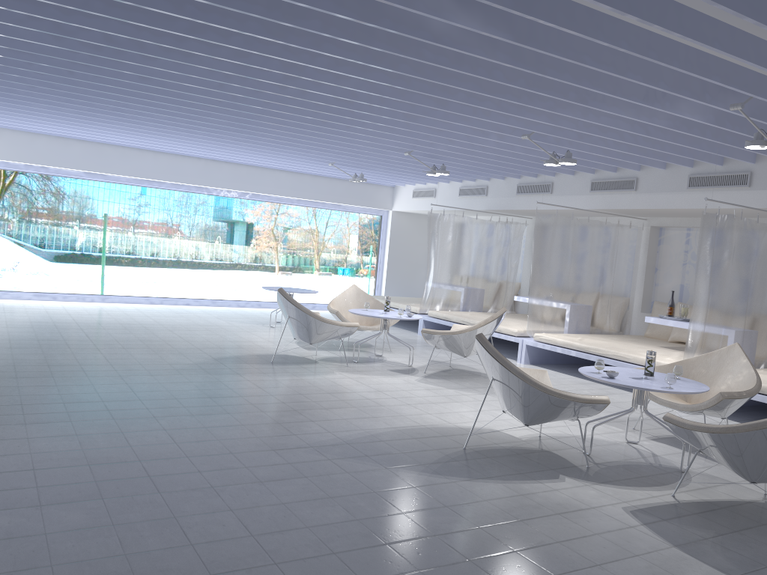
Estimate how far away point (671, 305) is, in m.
7.499
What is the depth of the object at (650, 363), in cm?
445.7
